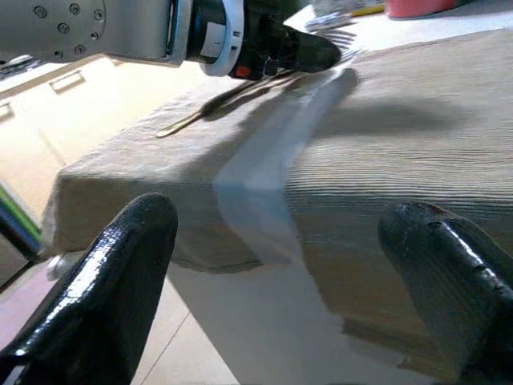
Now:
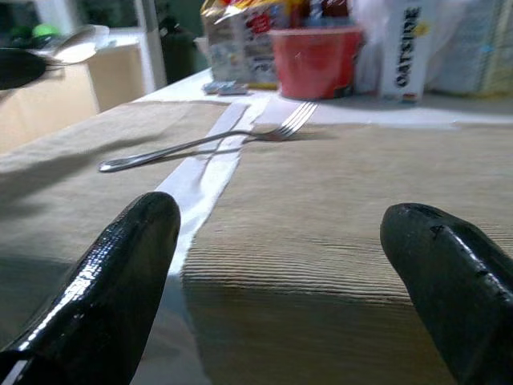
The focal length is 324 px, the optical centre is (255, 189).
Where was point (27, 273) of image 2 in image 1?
[175, 192]
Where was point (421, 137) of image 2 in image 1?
out of view
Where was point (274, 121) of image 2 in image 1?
[378, 47]
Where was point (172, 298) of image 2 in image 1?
[278, 207]
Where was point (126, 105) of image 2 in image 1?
hidden
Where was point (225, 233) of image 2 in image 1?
[320, 154]
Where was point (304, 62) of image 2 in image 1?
out of view
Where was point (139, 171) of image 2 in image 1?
[248, 112]
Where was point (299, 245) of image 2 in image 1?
[388, 160]
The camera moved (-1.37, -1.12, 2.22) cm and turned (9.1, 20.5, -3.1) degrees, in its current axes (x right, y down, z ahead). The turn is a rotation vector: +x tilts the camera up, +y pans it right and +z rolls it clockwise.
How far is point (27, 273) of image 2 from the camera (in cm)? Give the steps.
Match in image 1: (175, 192)
Lens distortion: small
Corrected for the turn = (175, 192) rotated by (-9.1, -20.5, 3.1) degrees = (29, 241)
Shift in y = 241 − 273 = -32 px
Pixels from centre = 241 − 189 = 52 px
Depth = (focal length × move down − pixels from centre × move ahead) / shift = (324 × (-1.12) − 52 × 2.22) / (-32) = (-362.88 − 115.44) / (-32) = -478.32 / (-32) = 14.9 cm
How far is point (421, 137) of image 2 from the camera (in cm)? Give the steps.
Match in image 1: out of view, so can't triangulate
Depth ≈ 25.6 cm
